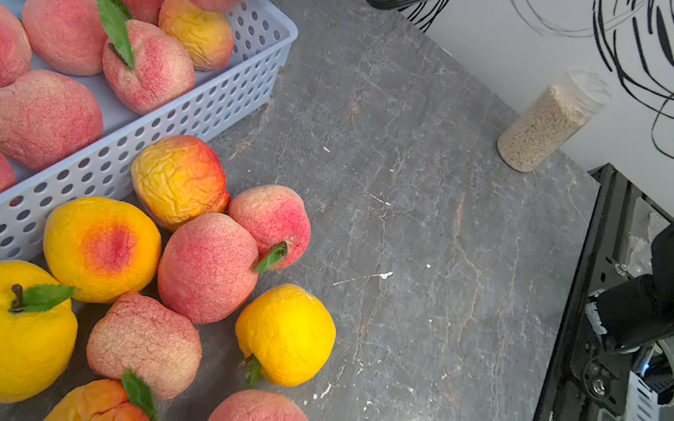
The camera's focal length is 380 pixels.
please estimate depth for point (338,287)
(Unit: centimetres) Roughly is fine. 35 cm
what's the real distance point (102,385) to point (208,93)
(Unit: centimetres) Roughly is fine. 22 cm
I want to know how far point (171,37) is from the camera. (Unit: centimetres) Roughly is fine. 34 cm
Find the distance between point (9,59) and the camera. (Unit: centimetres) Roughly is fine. 29 cm
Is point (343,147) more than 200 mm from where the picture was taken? Yes
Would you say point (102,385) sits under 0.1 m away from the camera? No
